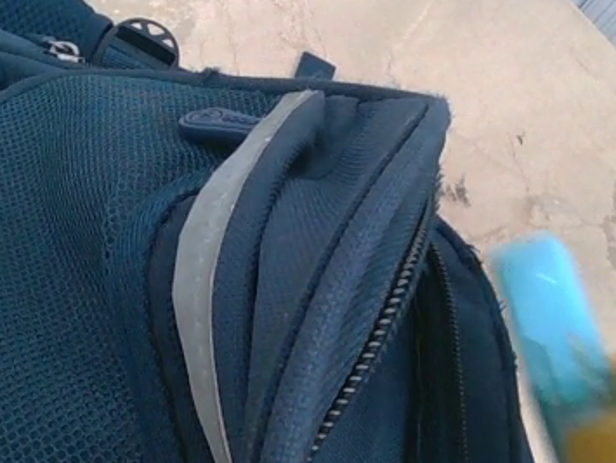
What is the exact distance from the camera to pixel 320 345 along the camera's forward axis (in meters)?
0.08

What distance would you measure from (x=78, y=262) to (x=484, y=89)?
421mm

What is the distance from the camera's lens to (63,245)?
163 mm

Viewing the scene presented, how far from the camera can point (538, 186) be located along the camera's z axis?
479 millimetres

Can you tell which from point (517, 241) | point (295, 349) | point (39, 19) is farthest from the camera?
point (517, 241)

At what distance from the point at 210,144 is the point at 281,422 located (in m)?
0.12

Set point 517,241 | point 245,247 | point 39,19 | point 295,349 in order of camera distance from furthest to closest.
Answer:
point 517,241
point 39,19
point 245,247
point 295,349

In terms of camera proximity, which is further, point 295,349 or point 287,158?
point 287,158

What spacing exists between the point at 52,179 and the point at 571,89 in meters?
0.50

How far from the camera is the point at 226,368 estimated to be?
0.10m

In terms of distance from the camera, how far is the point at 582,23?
0.66 m

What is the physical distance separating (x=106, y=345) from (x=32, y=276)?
1.13 inches

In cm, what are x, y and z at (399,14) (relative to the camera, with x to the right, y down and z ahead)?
(6.8, -16.3, 53.1)

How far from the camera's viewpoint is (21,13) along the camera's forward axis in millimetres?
270

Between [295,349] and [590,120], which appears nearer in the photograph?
[295,349]

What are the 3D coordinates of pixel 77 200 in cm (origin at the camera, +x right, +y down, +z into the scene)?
(-5.8, -0.8, 16.9)

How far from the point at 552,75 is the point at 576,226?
16.3 cm

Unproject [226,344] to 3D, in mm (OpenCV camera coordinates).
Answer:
(-13, 17, 104)

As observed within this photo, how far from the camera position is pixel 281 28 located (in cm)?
45.9

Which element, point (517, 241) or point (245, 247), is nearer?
point (245, 247)

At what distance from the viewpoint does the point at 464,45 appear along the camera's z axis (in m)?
0.55

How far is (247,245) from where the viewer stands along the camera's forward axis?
0.11 m

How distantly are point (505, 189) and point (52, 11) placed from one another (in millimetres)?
305
